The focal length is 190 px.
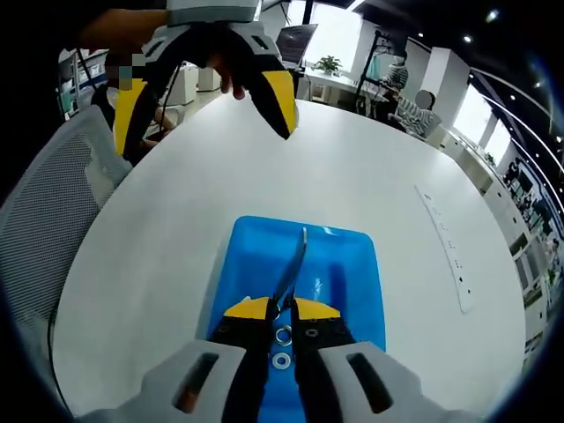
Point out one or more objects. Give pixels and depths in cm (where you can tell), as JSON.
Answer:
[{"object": "container", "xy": [352, 272], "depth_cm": 16.5}, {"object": "grey chair", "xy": [53, 230]}]

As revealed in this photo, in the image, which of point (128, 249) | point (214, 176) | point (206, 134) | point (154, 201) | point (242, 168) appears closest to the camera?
point (128, 249)

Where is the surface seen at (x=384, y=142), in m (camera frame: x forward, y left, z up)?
(0.480, -0.310, 0.223)

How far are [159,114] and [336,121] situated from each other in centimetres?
87.5

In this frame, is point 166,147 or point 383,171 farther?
point 383,171

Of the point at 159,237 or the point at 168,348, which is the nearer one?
the point at 168,348

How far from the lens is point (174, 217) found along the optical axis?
201 millimetres

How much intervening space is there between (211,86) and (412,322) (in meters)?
4.395

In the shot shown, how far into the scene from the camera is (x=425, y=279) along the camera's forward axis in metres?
0.190

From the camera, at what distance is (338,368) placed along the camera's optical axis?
43 mm

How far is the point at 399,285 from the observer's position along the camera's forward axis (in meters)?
0.183

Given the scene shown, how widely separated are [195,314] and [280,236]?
107 millimetres

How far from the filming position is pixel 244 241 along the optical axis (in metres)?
0.159

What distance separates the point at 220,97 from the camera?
1.823ft

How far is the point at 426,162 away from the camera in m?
0.468

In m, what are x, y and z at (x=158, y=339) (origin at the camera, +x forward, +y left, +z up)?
(0.110, 0.113, -0.113)

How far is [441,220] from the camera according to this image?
279mm

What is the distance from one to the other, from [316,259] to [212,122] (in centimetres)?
40.1
